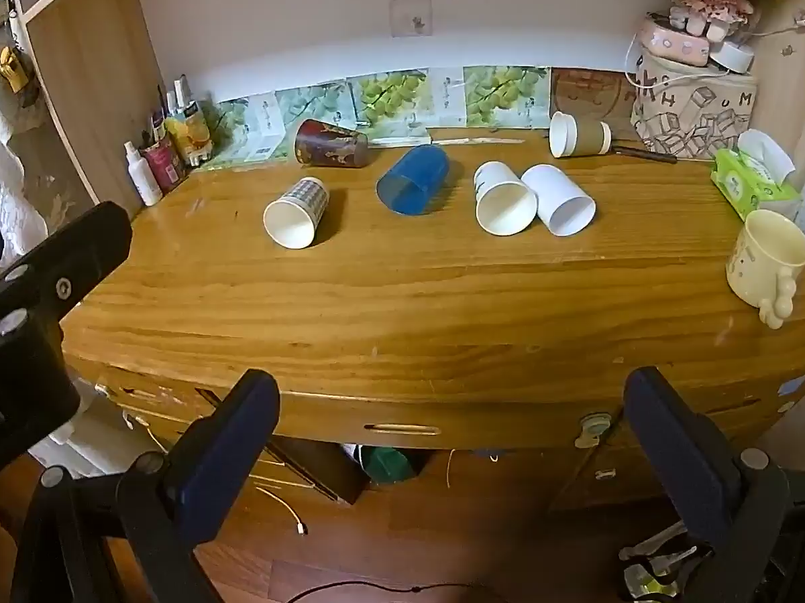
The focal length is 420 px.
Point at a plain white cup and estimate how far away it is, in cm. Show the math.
Pixel: (504, 200)
Edges: (475, 199), (536, 196)
Size in pixels = sqrt((536 - 475)^2 + (199 - 196)^2) = 61 px
Real size ≈ 7.3 cm
Distance from the camera = focal length * real size / size in pixels = 420 * 7.3 / 61 = 50.3 cm
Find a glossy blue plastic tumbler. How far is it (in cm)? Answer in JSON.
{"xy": [414, 179], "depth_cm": 51.3}
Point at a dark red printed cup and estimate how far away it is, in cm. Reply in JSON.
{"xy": [318, 143], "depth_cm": 60.8}
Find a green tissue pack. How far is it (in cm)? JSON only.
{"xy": [750, 176], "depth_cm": 46.6}
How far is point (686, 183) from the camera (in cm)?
56.8
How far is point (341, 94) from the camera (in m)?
0.72
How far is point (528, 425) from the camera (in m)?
0.39
